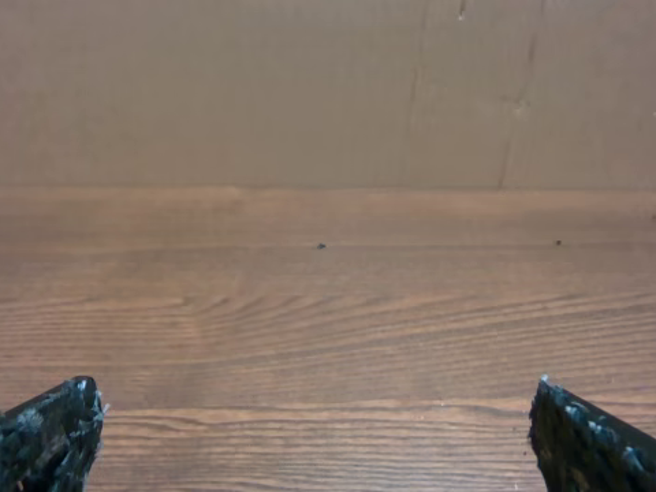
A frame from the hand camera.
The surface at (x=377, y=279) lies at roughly four hundred twenty millimetres from the camera.
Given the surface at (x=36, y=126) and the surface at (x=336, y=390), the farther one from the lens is the surface at (x=36, y=126).
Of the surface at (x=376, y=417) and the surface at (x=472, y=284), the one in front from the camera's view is the surface at (x=376, y=417).
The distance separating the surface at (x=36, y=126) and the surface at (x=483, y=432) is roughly six hundred sixteen millimetres.
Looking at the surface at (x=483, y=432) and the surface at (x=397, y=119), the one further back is the surface at (x=397, y=119).
